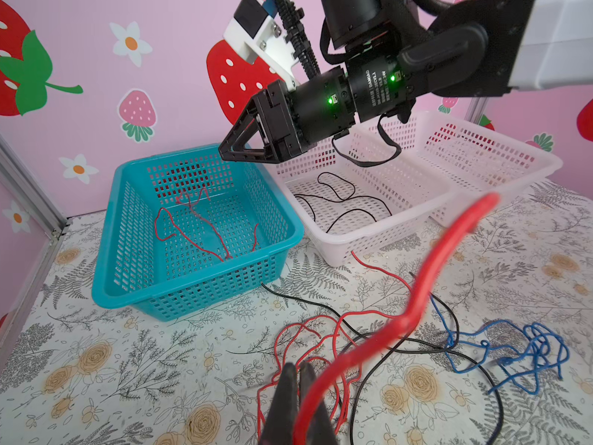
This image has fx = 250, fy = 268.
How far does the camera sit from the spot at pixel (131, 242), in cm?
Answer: around 39.6 cm
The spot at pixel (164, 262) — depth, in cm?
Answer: around 44.9 cm
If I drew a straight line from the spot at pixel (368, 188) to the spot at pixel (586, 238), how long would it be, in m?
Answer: around 0.415 m
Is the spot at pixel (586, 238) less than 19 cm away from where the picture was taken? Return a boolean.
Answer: false
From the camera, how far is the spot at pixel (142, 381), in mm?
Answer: around 309 mm
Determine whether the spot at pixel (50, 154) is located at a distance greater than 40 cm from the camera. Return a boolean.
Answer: true
